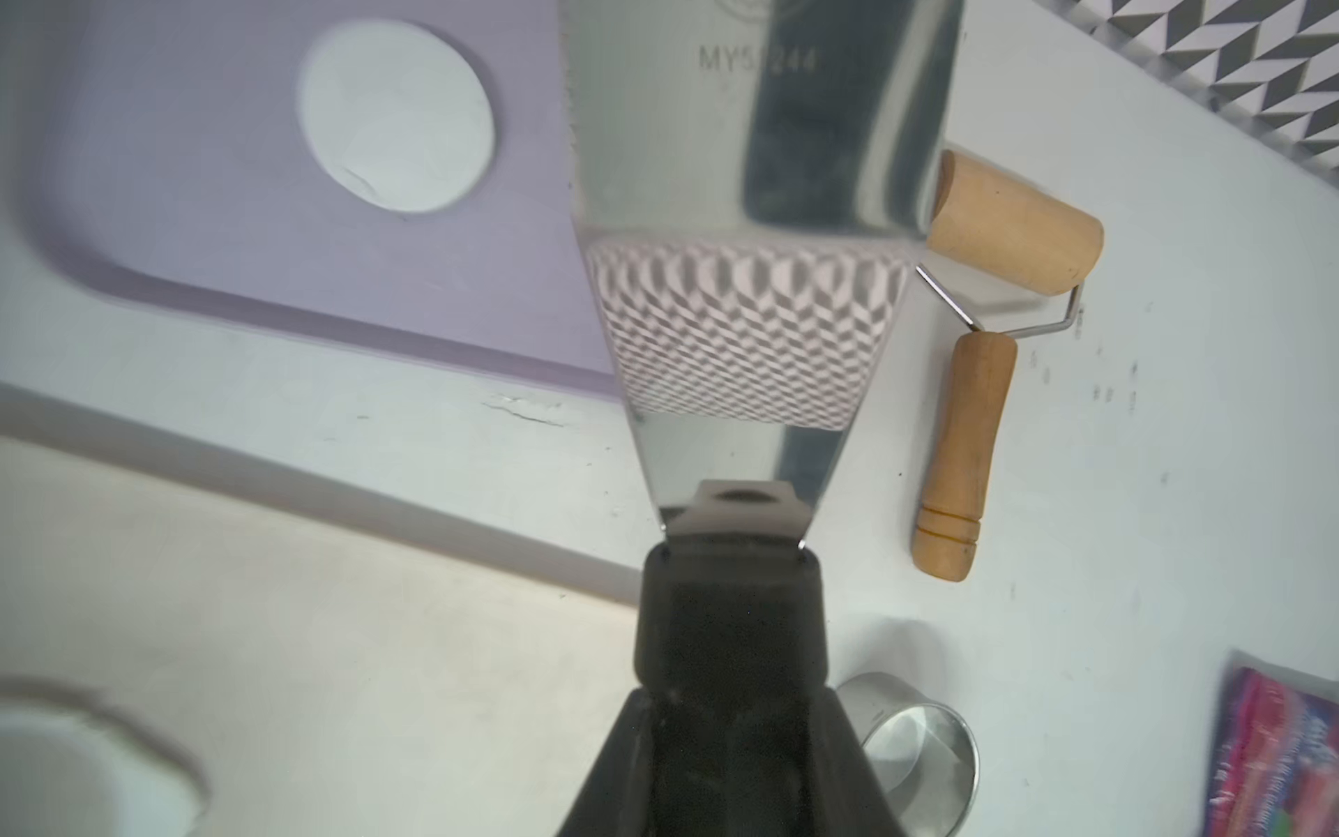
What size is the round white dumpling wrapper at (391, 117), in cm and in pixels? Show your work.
Physical size ≈ 7.1 cm
Edges: (342, 186), (446, 41)
Apparent size = √((446 − 342)² + (186 − 41)²) = 178 px
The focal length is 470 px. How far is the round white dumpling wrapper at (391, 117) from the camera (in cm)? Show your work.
Depth = focal length × physical size ÷ apparent size = 470 × 7.1 ÷ 178 = 18.7 cm
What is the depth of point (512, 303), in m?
0.195
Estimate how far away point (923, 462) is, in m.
0.255
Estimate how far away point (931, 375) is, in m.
0.257
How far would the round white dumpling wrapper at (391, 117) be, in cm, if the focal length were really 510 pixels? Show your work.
Depth = focal length × physical size ÷ apparent size = 510 × 7.1 ÷ 178 = 20.3 cm
